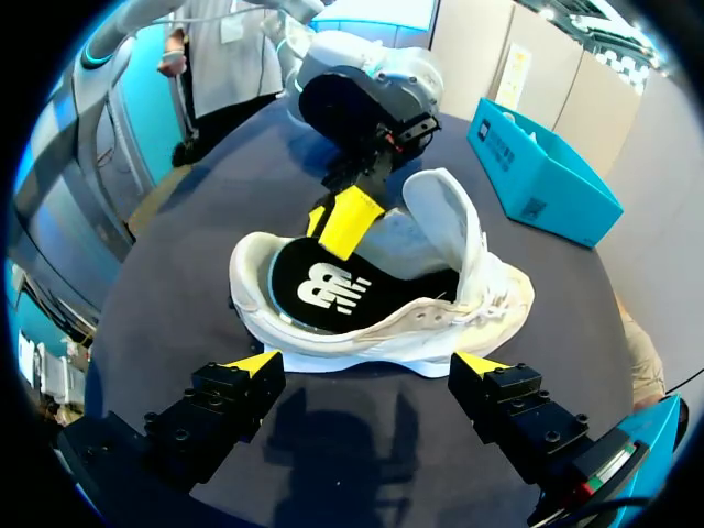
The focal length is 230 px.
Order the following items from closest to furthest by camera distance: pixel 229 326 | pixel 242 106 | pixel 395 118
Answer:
pixel 395 118
pixel 229 326
pixel 242 106

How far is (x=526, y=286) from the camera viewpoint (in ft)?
0.648

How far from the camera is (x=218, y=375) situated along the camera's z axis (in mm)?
64

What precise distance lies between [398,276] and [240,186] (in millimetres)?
317

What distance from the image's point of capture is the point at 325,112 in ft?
0.527

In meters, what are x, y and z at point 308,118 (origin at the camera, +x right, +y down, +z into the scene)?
(-0.052, -0.135, 0.168)

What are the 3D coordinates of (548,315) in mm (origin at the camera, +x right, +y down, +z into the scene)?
(257, 63, 252)

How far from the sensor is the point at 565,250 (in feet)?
1.110

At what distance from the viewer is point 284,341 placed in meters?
0.133

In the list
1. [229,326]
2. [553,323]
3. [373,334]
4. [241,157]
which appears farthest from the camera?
[241,157]

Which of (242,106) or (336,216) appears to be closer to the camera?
(336,216)

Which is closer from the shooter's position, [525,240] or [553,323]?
[553,323]

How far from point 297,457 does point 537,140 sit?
88.6cm

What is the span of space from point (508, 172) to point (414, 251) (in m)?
0.343

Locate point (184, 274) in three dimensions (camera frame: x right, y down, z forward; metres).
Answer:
(-0.236, 0.005, 0.230)

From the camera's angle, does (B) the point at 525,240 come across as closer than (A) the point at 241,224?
No

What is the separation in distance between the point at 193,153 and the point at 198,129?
61.70 inches

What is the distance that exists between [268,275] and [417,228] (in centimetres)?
10.5

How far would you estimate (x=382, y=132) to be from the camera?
15.3 cm

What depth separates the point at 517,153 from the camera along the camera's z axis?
1.032 feet

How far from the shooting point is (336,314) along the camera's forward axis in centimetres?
15.4

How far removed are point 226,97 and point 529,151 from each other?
97.3cm

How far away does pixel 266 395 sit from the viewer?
0.081 meters
